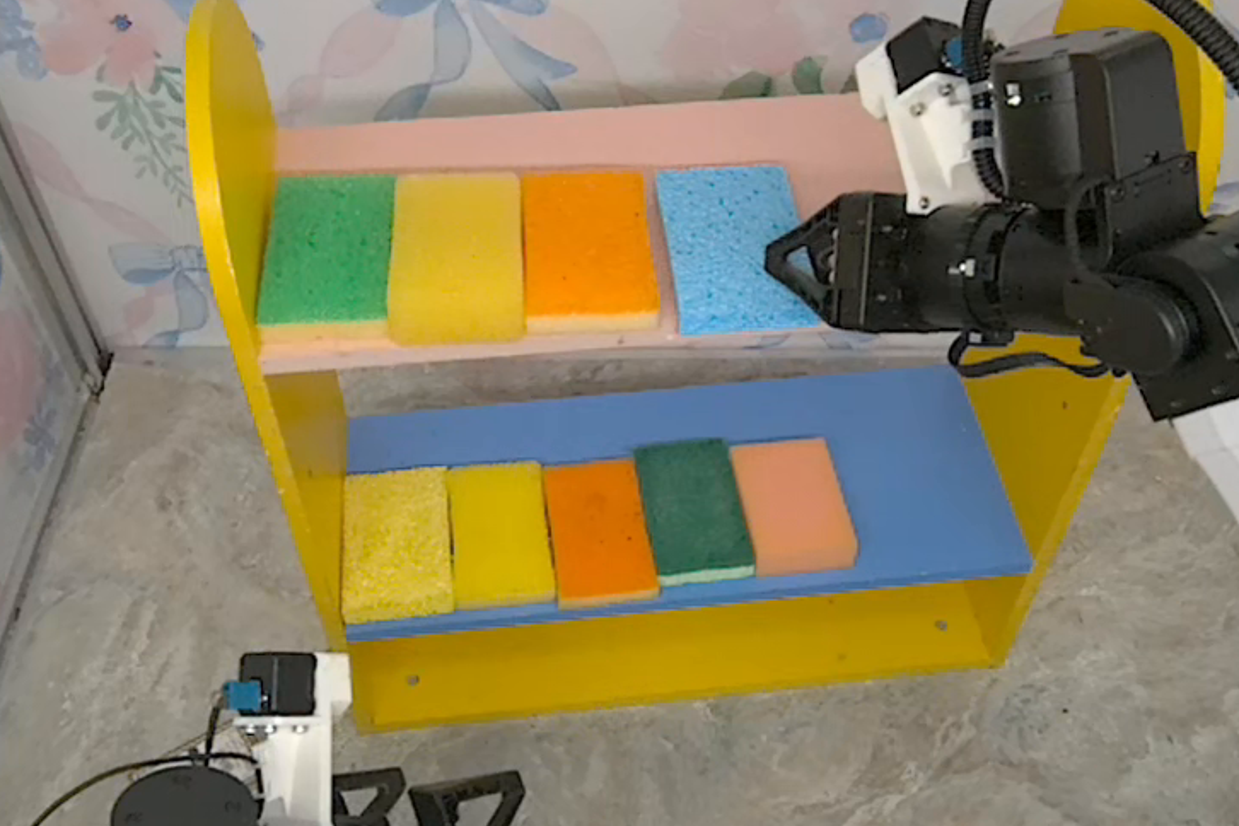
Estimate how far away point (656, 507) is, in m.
0.911
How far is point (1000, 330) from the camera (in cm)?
58.8
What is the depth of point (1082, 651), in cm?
103.3
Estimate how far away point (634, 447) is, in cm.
95.0
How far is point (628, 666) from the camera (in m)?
1.012
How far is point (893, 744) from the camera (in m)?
0.974
